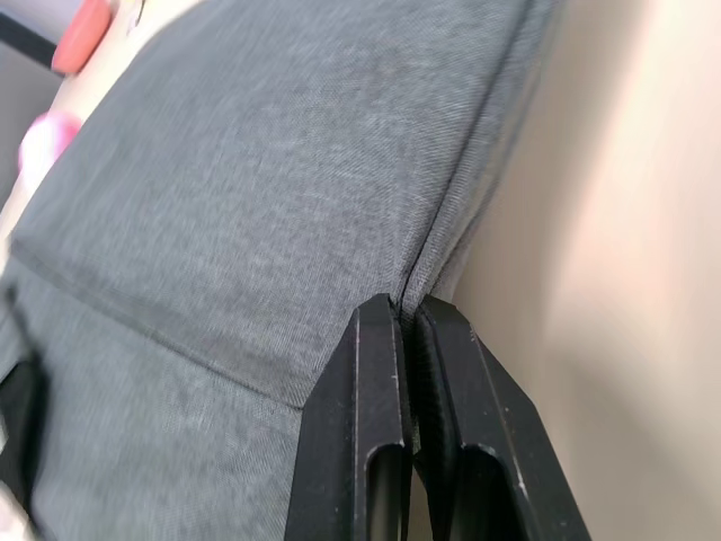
- Tell me how far into the scene the surface at <261, 431> sits, measured from the camera.
- 106 mm.
- Tell me how far into the scene the surface at <197, 232> sits, measured from the camera.
- 147 mm.
- Tell me how far into the scene the surface at <433, 378> sits, measured from the camera.
- 70 mm.
